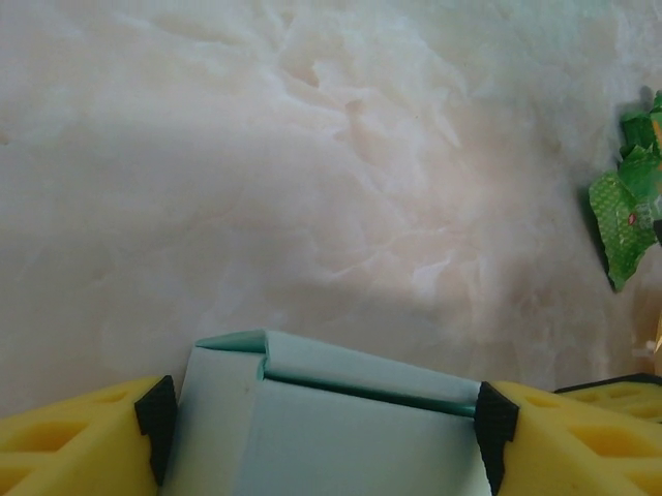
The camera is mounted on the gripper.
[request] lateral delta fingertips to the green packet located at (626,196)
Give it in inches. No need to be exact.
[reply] From here, 6 in to the right.
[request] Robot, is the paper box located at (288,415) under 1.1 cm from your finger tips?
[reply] Nope.
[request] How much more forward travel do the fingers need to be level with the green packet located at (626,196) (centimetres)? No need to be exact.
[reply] 14 cm from the fingertips.
